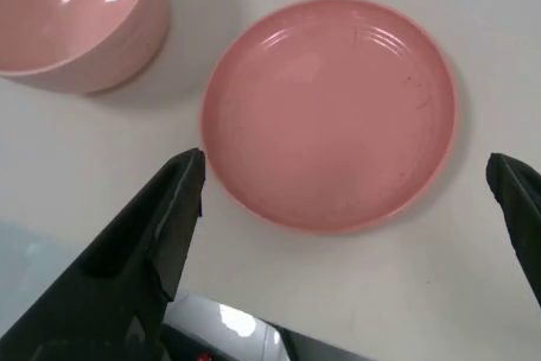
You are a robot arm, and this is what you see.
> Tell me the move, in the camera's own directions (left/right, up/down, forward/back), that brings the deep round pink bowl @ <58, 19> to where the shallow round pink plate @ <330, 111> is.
22.5 cm to the right, then 8.0 cm down, then 2.3 cm back
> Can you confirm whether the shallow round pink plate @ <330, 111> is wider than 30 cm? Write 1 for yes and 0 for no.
0
